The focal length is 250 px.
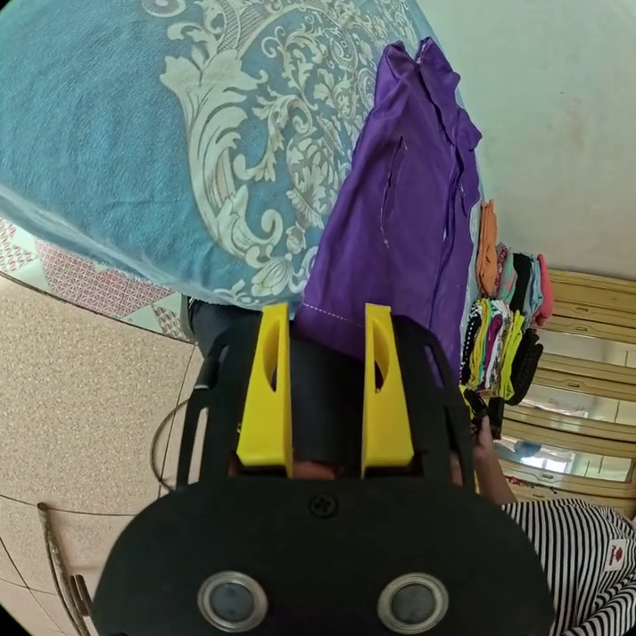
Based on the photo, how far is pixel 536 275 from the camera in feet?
4.744

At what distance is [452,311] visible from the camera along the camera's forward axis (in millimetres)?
755

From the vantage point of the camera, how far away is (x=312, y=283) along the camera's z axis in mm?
263

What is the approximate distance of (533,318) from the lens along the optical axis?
153.0 cm

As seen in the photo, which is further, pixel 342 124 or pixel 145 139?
pixel 342 124

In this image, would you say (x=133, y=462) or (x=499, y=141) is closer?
(x=133, y=462)

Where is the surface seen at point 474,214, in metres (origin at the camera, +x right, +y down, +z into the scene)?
(0.842, -0.559, 1.130)

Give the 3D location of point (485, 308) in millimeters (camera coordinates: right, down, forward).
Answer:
(960, -55, 1246)

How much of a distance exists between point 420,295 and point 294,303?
35.3 centimetres

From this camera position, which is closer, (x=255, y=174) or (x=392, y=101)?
(x=255, y=174)

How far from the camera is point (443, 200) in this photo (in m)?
0.592

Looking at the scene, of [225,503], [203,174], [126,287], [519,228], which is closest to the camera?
[225,503]

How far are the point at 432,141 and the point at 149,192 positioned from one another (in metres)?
0.673

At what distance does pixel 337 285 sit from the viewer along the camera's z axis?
0.276 meters

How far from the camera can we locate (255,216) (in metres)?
0.204

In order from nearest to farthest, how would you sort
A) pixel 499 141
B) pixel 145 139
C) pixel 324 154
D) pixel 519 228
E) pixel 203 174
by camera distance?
pixel 145 139 < pixel 203 174 < pixel 324 154 < pixel 499 141 < pixel 519 228

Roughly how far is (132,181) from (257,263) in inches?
5.07

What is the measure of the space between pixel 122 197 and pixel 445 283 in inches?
28.20

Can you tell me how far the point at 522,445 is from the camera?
157.4cm

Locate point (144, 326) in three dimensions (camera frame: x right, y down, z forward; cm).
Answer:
(-59.5, 2.8, 74.3)

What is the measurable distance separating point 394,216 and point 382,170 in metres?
0.084

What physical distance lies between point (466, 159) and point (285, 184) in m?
0.944

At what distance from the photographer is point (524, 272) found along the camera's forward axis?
4.931ft
